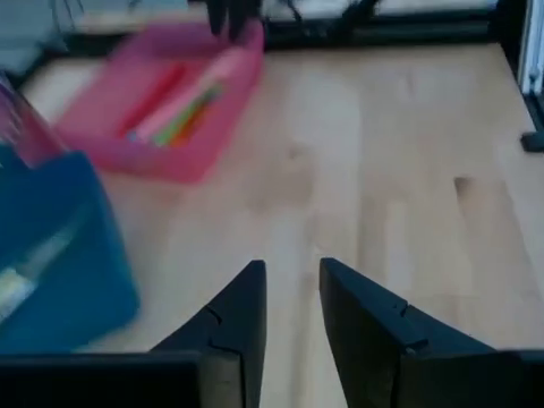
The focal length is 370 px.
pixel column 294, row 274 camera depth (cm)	33.0
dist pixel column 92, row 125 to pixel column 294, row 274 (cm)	32.3
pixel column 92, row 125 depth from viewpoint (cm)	45.6
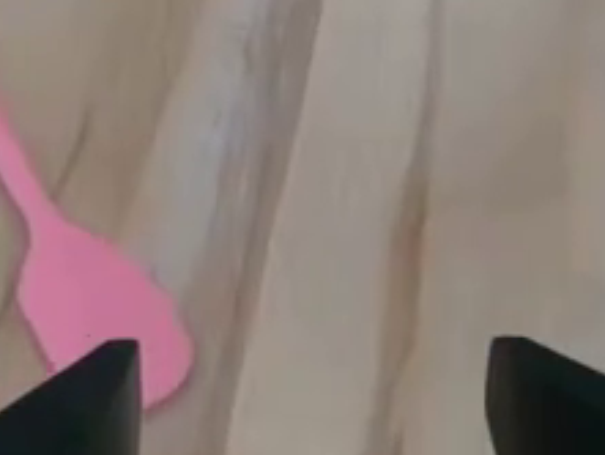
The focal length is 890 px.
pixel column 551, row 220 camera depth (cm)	29.6
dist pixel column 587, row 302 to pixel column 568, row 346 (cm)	1.8
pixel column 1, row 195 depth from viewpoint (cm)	28.3
